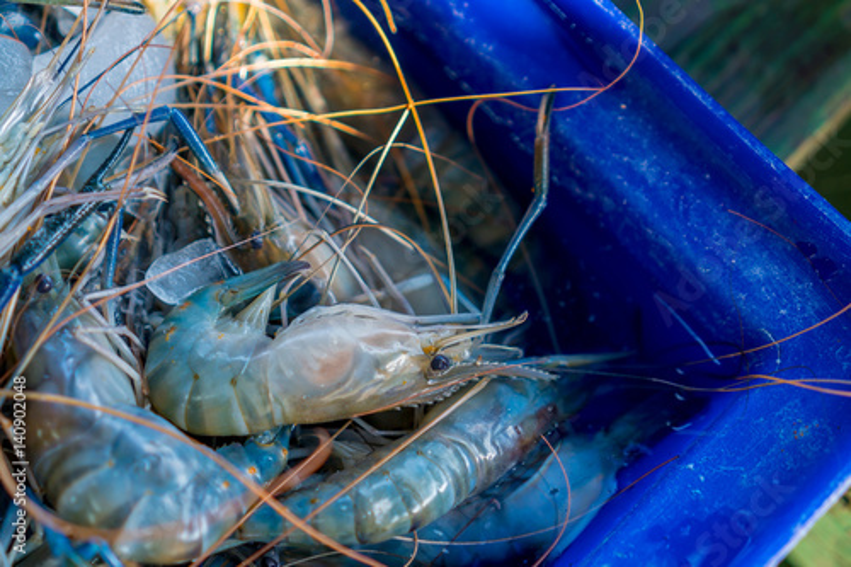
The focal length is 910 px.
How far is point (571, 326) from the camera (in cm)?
35.4
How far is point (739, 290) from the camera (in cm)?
29.7
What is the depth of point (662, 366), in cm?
33.1
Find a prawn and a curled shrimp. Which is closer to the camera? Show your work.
Prawn: at (319, 349), depth ≈ 29.4 cm
Curled shrimp: at (119, 448), depth ≈ 26.1 cm
Comparison: 26.1 < 29.4
Closer: curled shrimp
